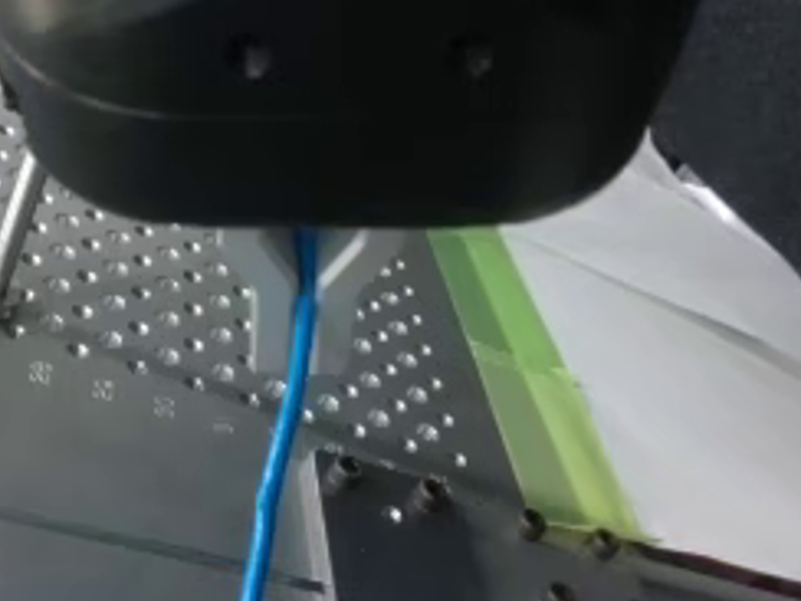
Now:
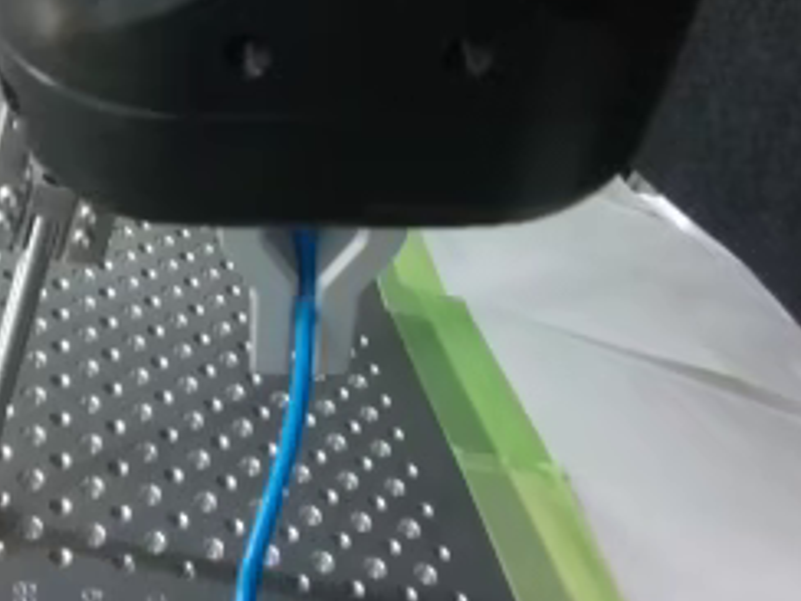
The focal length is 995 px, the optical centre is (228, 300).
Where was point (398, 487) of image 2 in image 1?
[410, 361]
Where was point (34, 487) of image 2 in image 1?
[59, 292]
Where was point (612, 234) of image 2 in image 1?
[653, 208]
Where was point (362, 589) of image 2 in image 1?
[364, 432]
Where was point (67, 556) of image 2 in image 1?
[83, 351]
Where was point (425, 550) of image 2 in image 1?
[429, 414]
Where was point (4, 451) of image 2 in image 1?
[34, 258]
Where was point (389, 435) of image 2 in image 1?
[407, 318]
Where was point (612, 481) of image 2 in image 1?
[624, 398]
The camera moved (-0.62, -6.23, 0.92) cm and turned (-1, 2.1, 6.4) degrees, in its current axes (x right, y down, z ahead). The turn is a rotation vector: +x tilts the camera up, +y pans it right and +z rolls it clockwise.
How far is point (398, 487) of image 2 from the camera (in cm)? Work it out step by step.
Same point in image 1: (410, 361)
Lens distortion: small
Corrected for the turn = (410, 361) rotated by (1, -2.1, -6.4) degrees = (377, 325)
Disparity in y = 325 − 487 = -162 px
Pixels from centre = 325 − 300 = 25 px
Depth = (focal length × move down − pixels from centre × move ahead) / disparity = (995 × (-6.23) − 25 × 0.92) / (-162) = (-6198.85 − 23) / (-162) = -6221.85 / (-162) = 38.4 cm
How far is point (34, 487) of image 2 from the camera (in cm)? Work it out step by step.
Same point in image 1: (59, 292)
Lens distortion: small
Corrected for the turn = (59, 292) rotated by (1, -2.1, -6.4) degrees = (20, 296)
Disparity in y = 296 − 487 = -191 px
Pixels from centre = 296 − 300 = -4 px
Depth = (focal length × move down − pixels from centre × move ahead) / disparity = (995 × (-6.23) − (-4) × 0.92) / (-191) = (-6198.85 − (-3.68)) / (-191) = -6195.17 / (-191) = 32.4 cm
